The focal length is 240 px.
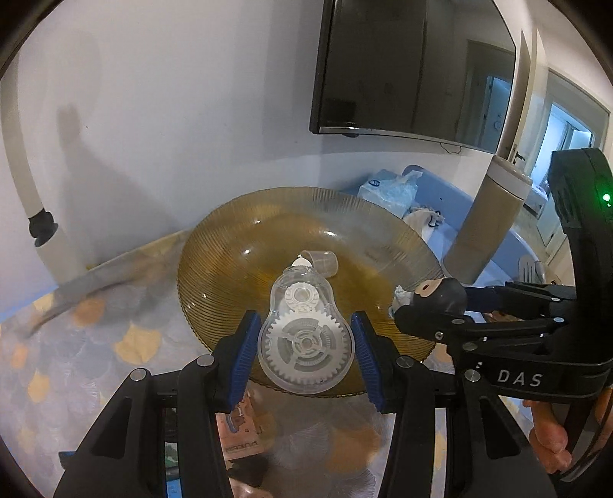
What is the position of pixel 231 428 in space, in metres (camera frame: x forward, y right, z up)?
(0.139, -0.055, -0.132)

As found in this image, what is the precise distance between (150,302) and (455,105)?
0.630 m

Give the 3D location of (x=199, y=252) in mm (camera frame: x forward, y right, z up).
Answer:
(218, -104, 3)

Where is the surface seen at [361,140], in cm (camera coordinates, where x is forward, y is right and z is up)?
(42.4, 11.7, 23.4)

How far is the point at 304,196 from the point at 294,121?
0.133 m

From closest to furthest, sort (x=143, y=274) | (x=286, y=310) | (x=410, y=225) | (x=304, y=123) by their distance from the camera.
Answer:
(x=286, y=310), (x=143, y=274), (x=304, y=123), (x=410, y=225)

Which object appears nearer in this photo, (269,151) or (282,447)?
(282,447)

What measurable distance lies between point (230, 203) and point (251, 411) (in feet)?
0.720

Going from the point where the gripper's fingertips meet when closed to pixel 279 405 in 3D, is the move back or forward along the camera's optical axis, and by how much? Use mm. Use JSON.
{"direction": "forward", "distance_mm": 48}

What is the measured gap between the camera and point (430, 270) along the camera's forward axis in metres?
0.239

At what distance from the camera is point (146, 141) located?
220mm

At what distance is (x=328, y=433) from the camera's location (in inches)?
6.35

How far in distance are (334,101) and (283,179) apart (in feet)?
0.596

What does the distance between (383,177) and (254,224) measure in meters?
0.296

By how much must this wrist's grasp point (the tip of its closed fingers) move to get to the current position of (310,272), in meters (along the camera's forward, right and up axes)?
(0.007, 0.004, 0.025)

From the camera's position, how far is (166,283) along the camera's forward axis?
0.841 feet

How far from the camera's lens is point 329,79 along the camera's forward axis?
204 millimetres

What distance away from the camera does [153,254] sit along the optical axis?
0.841ft

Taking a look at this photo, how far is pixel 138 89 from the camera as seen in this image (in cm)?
17.2

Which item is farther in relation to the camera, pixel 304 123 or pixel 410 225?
pixel 410 225

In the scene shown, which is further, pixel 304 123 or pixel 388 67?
pixel 304 123

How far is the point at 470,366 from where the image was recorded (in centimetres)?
7.0

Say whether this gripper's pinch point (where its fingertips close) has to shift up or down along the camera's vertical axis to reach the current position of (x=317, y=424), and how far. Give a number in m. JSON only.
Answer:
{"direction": "down", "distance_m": 0.112}

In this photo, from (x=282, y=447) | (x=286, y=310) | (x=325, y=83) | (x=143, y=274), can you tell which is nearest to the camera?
(x=286, y=310)

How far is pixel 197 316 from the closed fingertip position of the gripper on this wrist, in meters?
0.094

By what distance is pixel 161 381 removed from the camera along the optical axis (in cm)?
6.4

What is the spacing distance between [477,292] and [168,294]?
0.314 metres
